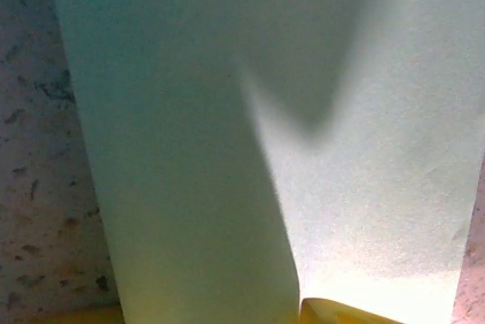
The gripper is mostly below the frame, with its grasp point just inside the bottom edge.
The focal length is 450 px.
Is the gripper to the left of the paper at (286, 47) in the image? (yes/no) yes
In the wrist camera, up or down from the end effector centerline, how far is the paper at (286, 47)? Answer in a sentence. The gripper's vertical error to the paper at (286, 47), expressed in its own frame, is 5.5 centimeters up.
